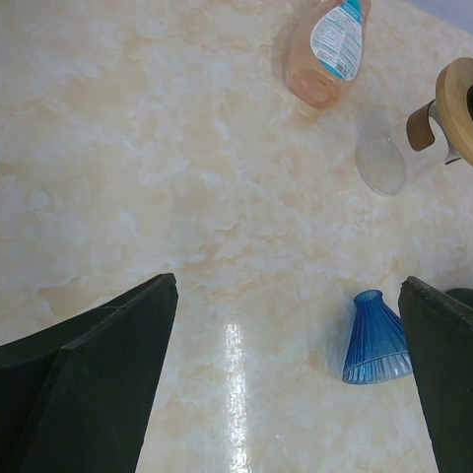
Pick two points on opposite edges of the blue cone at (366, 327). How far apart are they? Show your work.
Physical size ~ 8.9 cm
Edges: (359, 294), (379, 382)
Apparent size = sqrt((379 - 359)**2 + (382 - 294)**2) = 90 px
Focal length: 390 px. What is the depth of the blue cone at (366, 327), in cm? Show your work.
Depth = focal length * physical size / apparent size = 390 * 8.9 / 90 = 38.6 cm
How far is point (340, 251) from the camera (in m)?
0.433
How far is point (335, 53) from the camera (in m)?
0.424
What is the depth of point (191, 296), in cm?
34.2
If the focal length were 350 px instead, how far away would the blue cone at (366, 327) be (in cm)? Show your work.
Depth = focal length * physical size / apparent size = 350 * 8.9 / 90 = 34.6 cm
